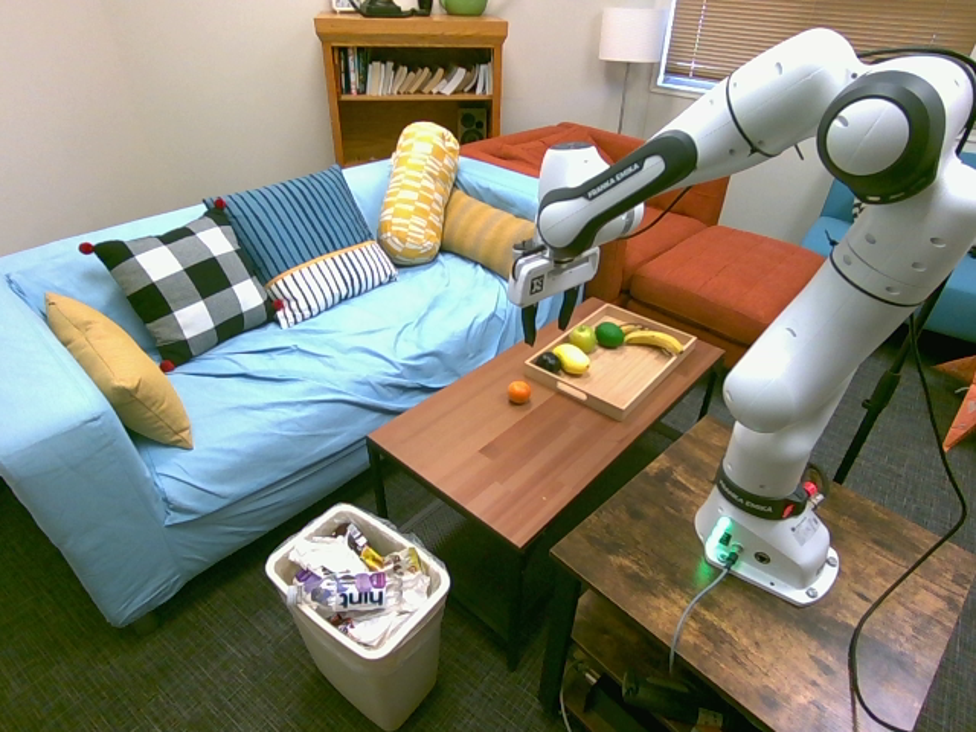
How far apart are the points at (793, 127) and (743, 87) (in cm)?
7.2
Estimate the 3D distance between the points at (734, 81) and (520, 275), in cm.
41.8
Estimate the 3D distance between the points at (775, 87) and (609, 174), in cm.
21.0
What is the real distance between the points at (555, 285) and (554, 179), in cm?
19.3
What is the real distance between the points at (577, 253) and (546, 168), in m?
0.166
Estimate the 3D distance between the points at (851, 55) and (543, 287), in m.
0.530
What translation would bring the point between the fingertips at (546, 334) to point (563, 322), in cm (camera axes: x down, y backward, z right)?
-2.4, -1.2, 3.3
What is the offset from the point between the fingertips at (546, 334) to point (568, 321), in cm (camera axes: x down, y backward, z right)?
-2.6, -0.6, 4.1
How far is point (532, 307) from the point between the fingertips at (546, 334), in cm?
10.2
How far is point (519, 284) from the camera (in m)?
1.001
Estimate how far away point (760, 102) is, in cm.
67.1
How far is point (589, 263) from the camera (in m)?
1.096
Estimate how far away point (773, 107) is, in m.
0.666
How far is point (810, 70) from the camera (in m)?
0.633
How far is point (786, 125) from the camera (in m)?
0.678
